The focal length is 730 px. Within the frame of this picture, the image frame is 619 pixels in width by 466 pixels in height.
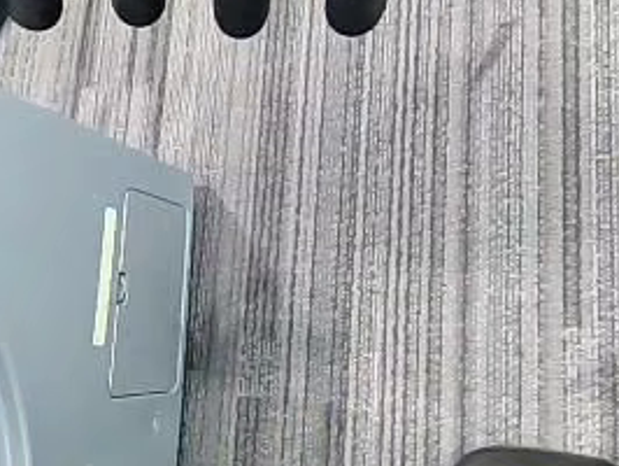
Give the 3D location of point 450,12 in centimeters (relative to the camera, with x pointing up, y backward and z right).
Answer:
(16.6, -57.1, 10.4)

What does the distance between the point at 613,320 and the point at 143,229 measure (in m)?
0.308

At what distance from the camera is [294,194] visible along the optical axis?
57.6 cm

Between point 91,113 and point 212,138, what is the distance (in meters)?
0.134

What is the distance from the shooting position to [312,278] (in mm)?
562

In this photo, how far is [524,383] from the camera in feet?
1.707

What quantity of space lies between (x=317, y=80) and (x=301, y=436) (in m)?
0.271

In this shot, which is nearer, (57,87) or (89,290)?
(89,290)

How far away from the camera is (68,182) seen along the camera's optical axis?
405mm

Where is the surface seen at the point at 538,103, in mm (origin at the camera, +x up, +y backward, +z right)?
(91, -544, 157)

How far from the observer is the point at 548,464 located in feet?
1.627

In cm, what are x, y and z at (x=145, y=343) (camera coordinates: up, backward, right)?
(-7.4, -48.8, -11.0)

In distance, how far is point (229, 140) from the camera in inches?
23.52

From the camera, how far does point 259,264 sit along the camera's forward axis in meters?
0.574

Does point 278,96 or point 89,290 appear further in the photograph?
point 278,96

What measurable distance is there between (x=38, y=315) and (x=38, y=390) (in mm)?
39

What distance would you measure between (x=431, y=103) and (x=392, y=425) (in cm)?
23.2

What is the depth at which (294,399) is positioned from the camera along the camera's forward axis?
55.3 cm

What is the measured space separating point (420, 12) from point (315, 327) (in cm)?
25.2

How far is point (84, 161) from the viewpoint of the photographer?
0.423 metres
